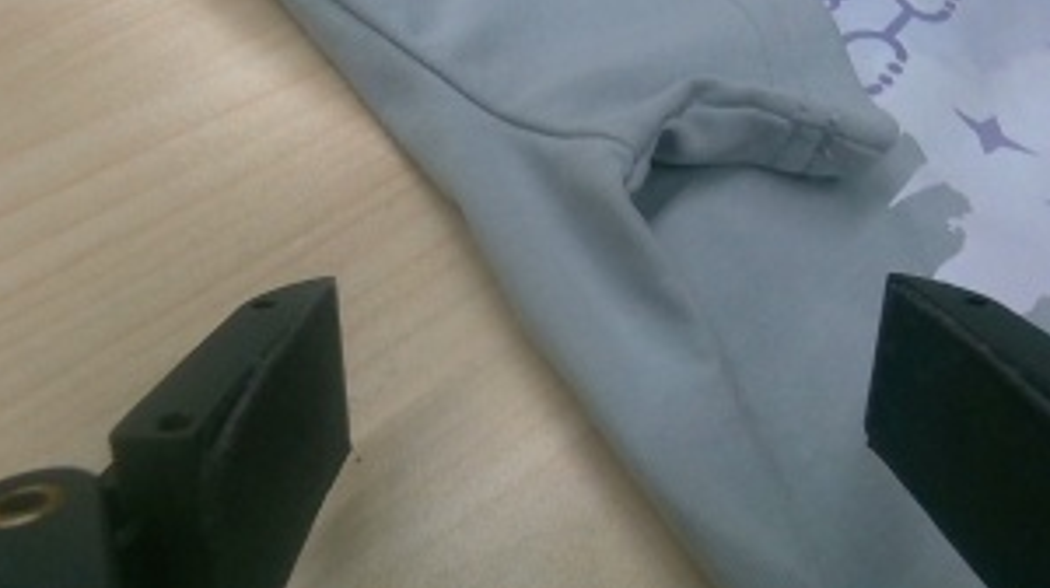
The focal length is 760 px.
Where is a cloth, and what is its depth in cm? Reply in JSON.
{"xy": [554, 5], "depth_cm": 17.6}
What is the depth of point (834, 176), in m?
0.15
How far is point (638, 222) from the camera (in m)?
0.13
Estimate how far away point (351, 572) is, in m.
0.11
